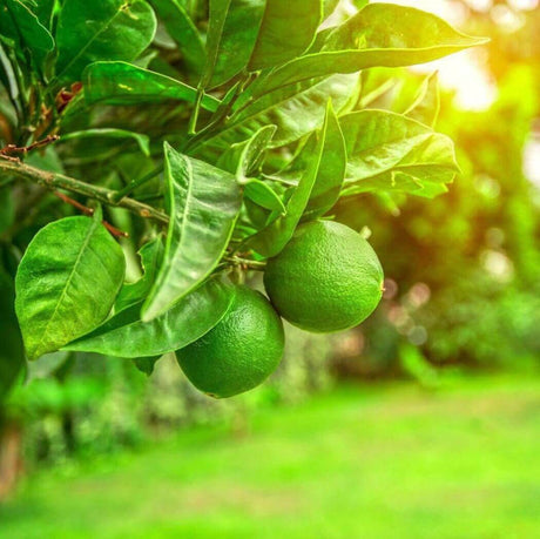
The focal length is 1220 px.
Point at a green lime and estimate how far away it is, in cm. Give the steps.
Pixel: (324, 278)
Endpoints: (264, 284), (382, 271)
Size in pixels = √((382 − 264)² + (284 − 271)²) = 119 px
Real size ≈ 5.9 cm
Distance from the camera = focal length × real size / size in pixels = 1220 × 5.9 / 119 = 60.5 cm
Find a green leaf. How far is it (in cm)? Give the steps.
Pixel: (191, 227)
Endpoints: (152, 318), (208, 166)
Size in pixels = √((208 − 152)² + (318 − 166)²) = 162 px
Real size ≈ 6.7 cm
Distance from the camera = focal length × real size / size in pixels = 1220 × 6.7 / 162 = 50.5 cm
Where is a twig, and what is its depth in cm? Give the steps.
Pixel: (90, 214)
Endpoints: (54, 191), (128, 236)
Size in pixels = √((128 − 54)² + (236 − 191)²) = 87 px
Real size ≈ 4.6 cm
Distance from the camera = focal length × real size / size in pixels = 1220 × 4.6 / 87 = 64.5 cm
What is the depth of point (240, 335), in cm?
60.0
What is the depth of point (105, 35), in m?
0.616
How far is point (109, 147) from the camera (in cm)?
75.4
